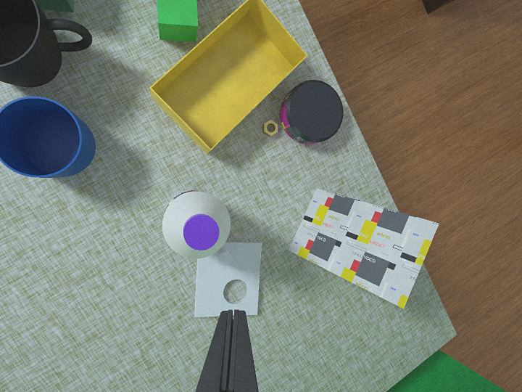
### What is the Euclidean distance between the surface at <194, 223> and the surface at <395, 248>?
0.241 metres

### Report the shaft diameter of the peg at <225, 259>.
0.018 metres

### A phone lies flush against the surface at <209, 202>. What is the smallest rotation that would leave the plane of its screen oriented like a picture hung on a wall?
31°

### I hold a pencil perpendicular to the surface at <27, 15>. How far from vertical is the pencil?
81°

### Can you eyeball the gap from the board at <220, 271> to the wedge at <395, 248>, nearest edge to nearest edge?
0.044 metres

